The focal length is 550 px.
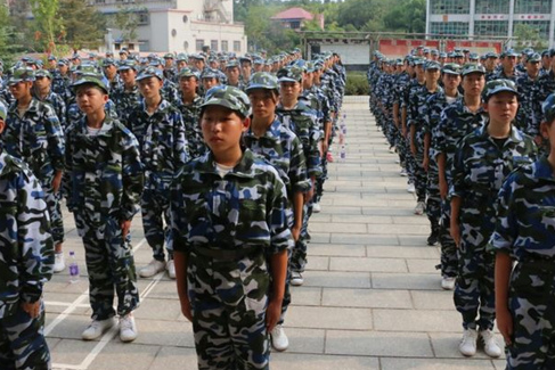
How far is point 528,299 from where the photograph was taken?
2694mm

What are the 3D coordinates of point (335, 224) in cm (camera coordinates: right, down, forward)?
(84, 57, 785)

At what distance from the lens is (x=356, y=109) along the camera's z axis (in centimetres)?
2402

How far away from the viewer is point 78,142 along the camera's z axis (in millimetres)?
4364

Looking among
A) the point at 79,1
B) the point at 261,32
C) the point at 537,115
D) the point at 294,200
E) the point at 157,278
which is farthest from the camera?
the point at 261,32

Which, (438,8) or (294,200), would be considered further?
(438,8)

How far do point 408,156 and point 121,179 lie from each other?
21.6 ft

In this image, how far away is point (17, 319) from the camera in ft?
10.6

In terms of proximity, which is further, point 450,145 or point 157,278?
point 157,278

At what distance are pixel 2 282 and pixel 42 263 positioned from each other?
0.23 meters

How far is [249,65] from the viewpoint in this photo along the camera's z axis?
540 inches

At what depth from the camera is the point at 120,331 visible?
14.9 ft

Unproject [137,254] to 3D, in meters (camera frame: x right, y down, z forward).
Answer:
(-1.69, 0.84, 6.68)

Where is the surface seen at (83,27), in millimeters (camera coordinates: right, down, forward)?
(-17555, -14278, 50533)

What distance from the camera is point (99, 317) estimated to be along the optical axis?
4.63 metres

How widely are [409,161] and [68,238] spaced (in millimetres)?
5771

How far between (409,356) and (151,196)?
311 centimetres

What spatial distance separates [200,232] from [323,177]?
593cm

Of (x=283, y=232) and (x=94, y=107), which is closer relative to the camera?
(x=283, y=232)

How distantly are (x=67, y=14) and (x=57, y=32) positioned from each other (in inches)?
256

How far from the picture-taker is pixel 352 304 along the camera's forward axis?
5.14 metres

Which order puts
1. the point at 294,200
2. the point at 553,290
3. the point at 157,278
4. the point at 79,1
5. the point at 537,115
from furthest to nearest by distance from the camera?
the point at 79,1
the point at 537,115
the point at 157,278
the point at 294,200
the point at 553,290

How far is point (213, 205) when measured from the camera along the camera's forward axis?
2.68 metres
